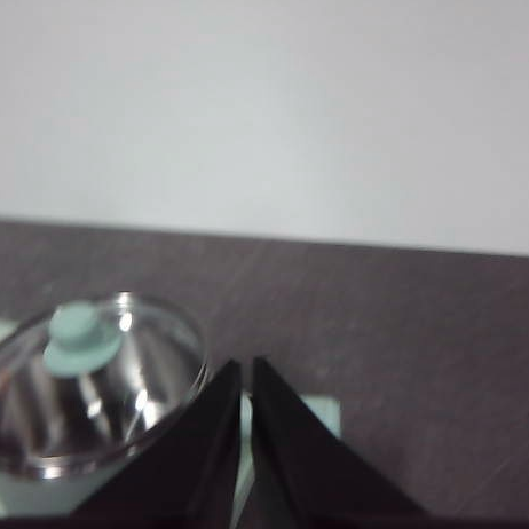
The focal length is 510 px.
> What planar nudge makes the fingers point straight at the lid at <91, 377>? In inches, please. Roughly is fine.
4 inches to the left; 5 inches down
